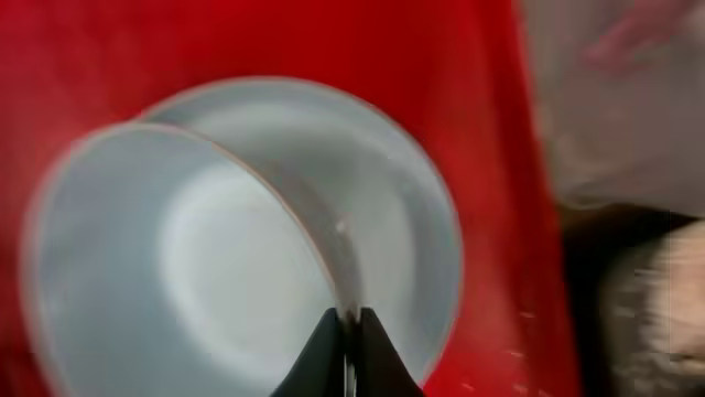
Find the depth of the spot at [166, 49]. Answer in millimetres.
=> 162
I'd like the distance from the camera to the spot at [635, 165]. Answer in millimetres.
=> 229
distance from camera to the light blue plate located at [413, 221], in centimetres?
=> 18.6
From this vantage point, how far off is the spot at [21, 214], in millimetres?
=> 155
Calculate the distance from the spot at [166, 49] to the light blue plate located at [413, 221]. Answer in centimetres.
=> 14.3
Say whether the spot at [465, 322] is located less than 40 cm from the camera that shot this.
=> yes
